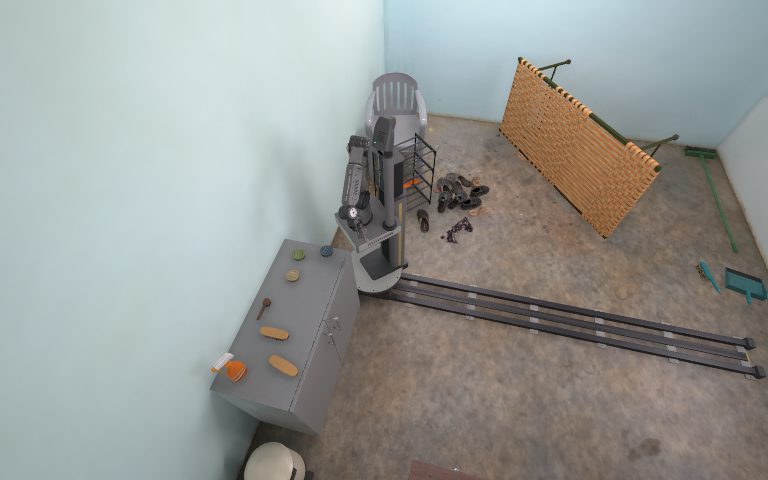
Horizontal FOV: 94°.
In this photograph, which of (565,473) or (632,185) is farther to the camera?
(632,185)

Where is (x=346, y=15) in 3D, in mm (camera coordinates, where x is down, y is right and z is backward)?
(-1579, -264, -2546)

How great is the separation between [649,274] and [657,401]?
100.9 cm

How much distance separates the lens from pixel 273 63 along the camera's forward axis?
5.713 feet

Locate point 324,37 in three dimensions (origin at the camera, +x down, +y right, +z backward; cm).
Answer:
(-126.1, -37.1, -225.5)

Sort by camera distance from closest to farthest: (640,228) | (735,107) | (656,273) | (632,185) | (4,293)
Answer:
(4,293)
(632,185)
(656,273)
(640,228)
(735,107)

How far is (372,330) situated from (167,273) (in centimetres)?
163.7

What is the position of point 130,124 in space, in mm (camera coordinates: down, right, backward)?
(-337, -740, -1056)

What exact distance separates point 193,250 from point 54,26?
0.80 m

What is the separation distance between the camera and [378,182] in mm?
2165

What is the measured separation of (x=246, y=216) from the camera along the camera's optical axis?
1.75 meters

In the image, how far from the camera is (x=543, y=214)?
3.29m

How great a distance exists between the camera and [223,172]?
151.7cm

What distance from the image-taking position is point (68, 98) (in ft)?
2.89

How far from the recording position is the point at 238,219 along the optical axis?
1.69 meters

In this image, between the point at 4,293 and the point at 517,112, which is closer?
the point at 4,293

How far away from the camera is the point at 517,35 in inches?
131.05

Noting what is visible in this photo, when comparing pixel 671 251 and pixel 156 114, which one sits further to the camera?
pixel 671 251

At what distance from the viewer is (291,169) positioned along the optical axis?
7.003ft

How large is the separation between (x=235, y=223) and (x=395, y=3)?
282.6 centimetres

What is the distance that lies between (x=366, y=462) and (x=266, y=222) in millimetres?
1554

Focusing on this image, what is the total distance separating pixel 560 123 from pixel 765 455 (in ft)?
8.53

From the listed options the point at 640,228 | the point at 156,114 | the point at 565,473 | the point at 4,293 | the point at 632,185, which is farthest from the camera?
the point at 640,228
